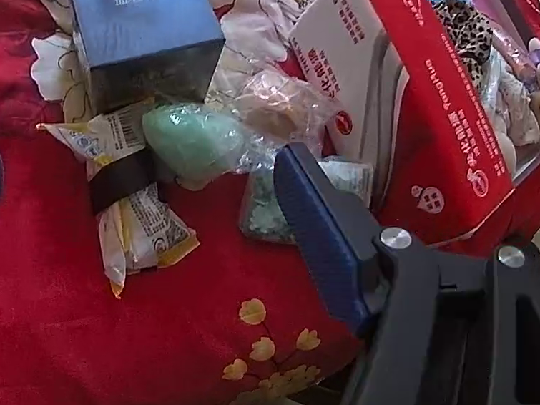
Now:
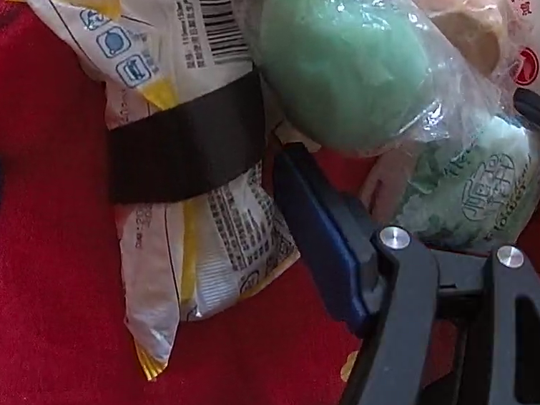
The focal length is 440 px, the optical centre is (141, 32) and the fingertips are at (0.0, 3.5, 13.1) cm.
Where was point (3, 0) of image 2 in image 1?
[35, 128]
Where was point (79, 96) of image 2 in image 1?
[75, 169]
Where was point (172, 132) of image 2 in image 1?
[109, 175]
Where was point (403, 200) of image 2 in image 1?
[251, 209]
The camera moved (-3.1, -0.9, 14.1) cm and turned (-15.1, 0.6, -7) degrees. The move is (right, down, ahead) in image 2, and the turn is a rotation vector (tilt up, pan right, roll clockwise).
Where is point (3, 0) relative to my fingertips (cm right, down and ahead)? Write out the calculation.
Same point in image 1: (35, 128)
Lens distortion: too large to triangulate
Estimated depth ≈ 11.7 cm
Right of the camera = (x - centre x) · depth / focal length = (3 - 141) · 11.7 / 440 = -3.7 cm
Down from the camera = (y - centre y) · depth / focal length = (0 - 32) · 11.7 / 440 = -0.9 cm
From the fingertips = (right, down, depth) - fingertips = (-3.7, -0.9, 11.7) - (0.0, 3.5, 13.1) = (-3.7, -4.4, -1.4) cm
Is that point where the fingertips would close? no
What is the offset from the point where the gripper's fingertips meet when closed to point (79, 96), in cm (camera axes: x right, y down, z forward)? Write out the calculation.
Same point in image 1: (75, 169)
Lens distortion: too large to triangulate
Estimated depth ≈ 11.7 cm
Right of the camera = (x - centre x) · depth / focal length = (79 - 141) · 11.7 / 440 = -1.6 cm
Down from the camera = (y - centre y) · depth / focal length = (96 - 32) · 11.7 / 440 = 1.7 cm
From the fingertips = (right, down, depth) - fingertips = (-1.6, 1.7, 11.7) - (0.0, 3.5, 13.1) = (-1.6, -1.8, -1.4) cm
Is that point where the fingertips would close? no
